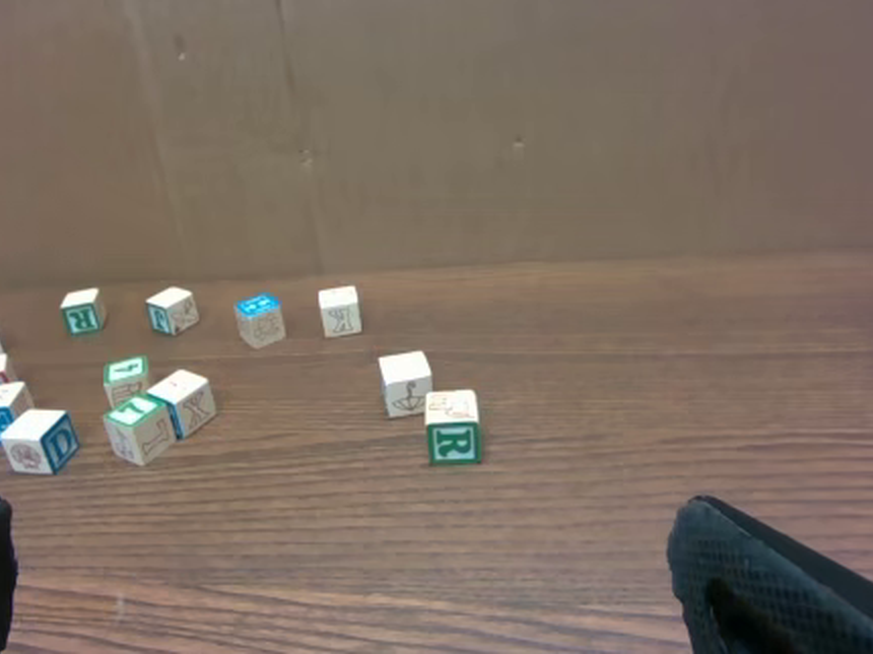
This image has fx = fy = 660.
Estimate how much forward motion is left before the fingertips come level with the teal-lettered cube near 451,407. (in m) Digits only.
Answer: 0.243
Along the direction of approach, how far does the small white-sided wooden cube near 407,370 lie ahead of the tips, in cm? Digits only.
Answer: 28.8
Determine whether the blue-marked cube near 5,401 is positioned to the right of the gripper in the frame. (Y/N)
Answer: N
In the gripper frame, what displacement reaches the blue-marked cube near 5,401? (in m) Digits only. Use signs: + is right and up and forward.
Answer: -0.246, -0.190, 0.306
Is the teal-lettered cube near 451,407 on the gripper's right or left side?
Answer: right
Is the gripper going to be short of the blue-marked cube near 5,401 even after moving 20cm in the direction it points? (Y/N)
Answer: Y
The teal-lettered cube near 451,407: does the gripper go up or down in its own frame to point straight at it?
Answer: down
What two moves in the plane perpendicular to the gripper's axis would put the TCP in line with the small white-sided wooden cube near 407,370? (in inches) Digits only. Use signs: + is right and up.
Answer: 1.2, -6.0
